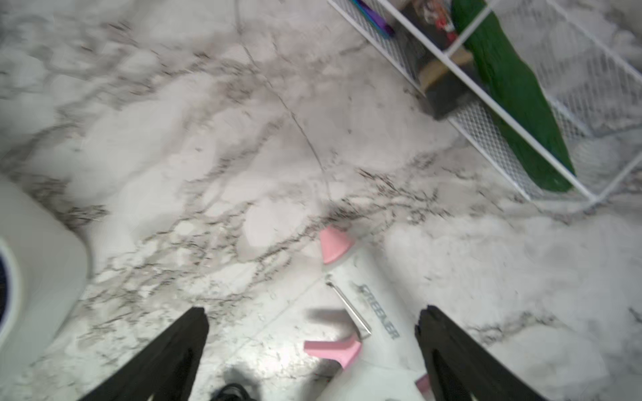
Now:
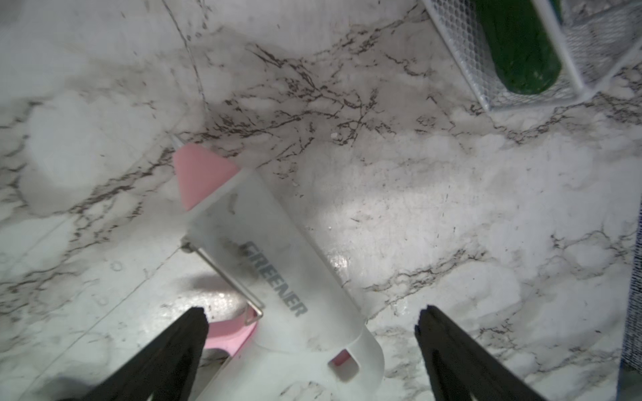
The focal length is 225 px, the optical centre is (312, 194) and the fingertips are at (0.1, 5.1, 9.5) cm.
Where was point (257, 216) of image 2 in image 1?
[368, 269]
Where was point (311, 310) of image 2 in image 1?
[402, 337]
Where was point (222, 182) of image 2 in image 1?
[348, 248]
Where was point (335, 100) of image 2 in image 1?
[408, 196]
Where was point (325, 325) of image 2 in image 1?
[412, 350]
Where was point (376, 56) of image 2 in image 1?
[435, 169]
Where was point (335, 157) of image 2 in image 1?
[410, 232]
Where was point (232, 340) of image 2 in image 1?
[344, 355]
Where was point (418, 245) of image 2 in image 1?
[484, 304]
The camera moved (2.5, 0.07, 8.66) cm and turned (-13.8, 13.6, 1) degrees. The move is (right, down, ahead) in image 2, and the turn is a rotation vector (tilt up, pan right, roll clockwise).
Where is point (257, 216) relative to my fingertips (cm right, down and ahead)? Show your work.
In image 1: (368, 269)
Lens distortion: small
Without the rotation = (368, 269) rotated by (13.8, -13.6, -1) degrees = (313, 210)
Shift in x = 313 − 257 = 56 px
Pixels from centre = 313 − 312 = 1 px
Depth = (focal length × move right − pixels from centre × move ahead) / shift = (225 × 2.5 − 1 × 8.66) / 56 = (562.5 − 8.66) / 56 = 553.84 / 56 = 9.9 cm
Right of the camera = (x − centre x) × depth / focal length = (257 − 312) × 9.9 / 225 = -2.4 cm
Down from the camera = (y − centre y) × depth / focal length = (216 − 194) × 9.9 / 225 = 1.0 cm
Offset = (right, down, depth) − fingertips = (-2.4, 1.0, 9.9) − (0.1, 5.1, 9.5) = (-2.5, -4.1, 0.4) cm
Between the fingers? no
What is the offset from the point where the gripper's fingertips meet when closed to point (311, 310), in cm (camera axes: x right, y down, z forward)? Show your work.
In image 1: (402, 337)
Lens distortion: small, but non-square pixels can throw off triangulation
Estimated depth ≈ 11.0 cm
Right of the camera ≈ -0.1 cm
Down from the camera ≈ 5.3 cm
Offset = (right, down, depth) − fingertips = (-0.1, 5.3, 11.0) − (0.1, 5.1, 9.5) = (-0.2, 0.2, 1.5) cm
Between the fingers? maybe
